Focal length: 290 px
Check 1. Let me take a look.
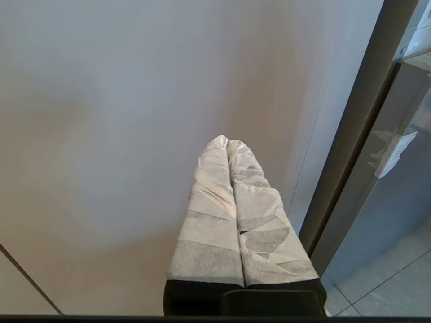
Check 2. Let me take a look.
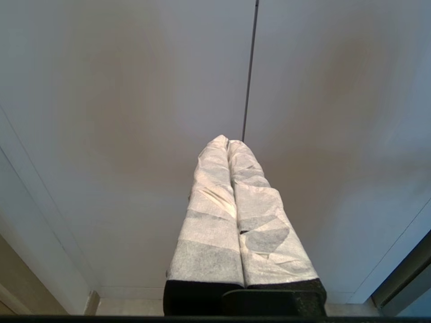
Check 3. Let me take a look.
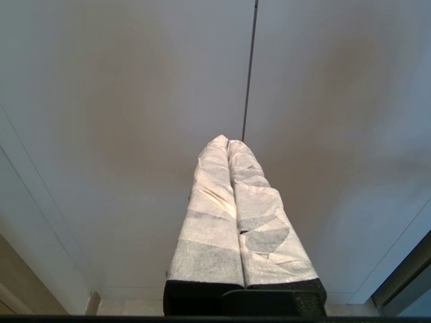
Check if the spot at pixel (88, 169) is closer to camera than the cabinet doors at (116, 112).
No.
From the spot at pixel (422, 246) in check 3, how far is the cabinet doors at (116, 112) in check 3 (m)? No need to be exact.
1.06 m.
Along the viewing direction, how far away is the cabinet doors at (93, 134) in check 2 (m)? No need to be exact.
0.65 m.
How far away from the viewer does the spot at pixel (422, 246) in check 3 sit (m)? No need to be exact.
1.00 m.
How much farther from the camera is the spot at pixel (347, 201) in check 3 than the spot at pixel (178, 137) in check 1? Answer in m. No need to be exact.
0.48 m.
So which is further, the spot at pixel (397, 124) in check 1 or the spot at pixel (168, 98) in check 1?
The spot at pixel (397, 124) in check 1.
